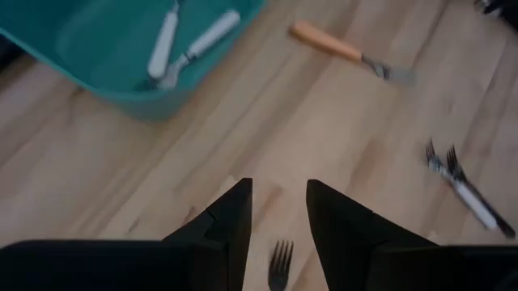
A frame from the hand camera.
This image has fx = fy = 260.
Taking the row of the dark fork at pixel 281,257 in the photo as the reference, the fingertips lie above it.
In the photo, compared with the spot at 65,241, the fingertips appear higher.
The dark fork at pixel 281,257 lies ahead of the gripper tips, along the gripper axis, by 5.7 in.
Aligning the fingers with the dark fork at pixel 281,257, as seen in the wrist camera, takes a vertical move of 6.6 in down.
